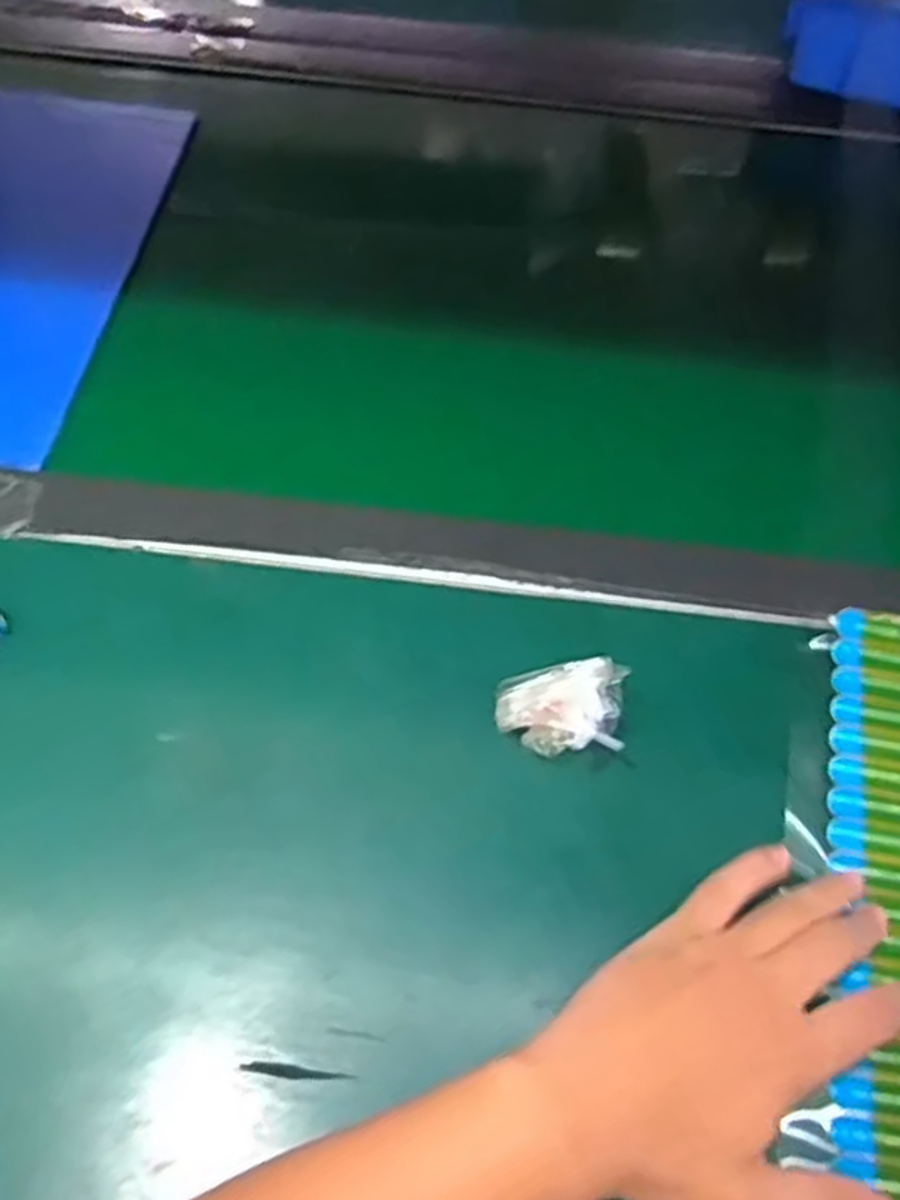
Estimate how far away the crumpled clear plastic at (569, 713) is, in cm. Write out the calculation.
Endpoints: (494, 706), (620, 706)
True span ~ 6.1 cm
Apparent span = 620 - 494 = 126 px
Focal length ~ 960 px
Distance from the camera = focal length * true span / apparent span = 960 * 6.1 / 126 = 46.5 cm
